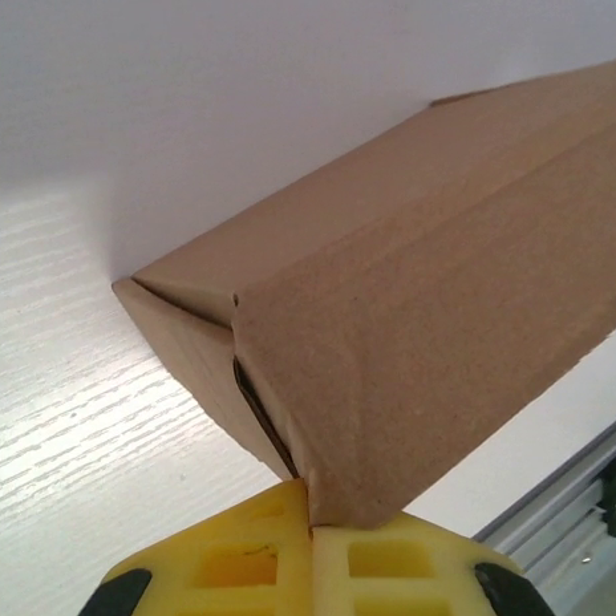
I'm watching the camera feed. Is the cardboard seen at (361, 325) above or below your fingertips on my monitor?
above
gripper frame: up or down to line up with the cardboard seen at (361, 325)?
up
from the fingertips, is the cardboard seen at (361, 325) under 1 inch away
no
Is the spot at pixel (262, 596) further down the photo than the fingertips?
yes
